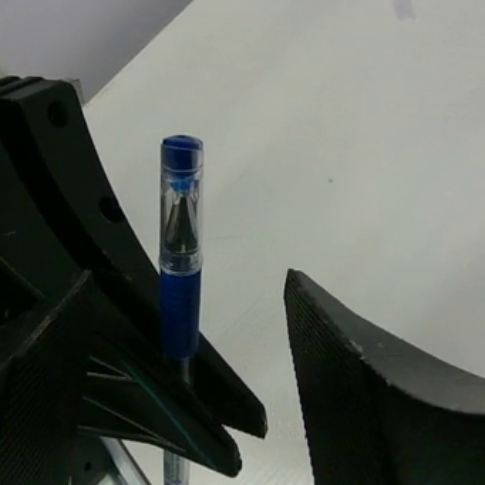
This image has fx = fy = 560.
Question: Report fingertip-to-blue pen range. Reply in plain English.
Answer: Around 46 mm, I'd say.

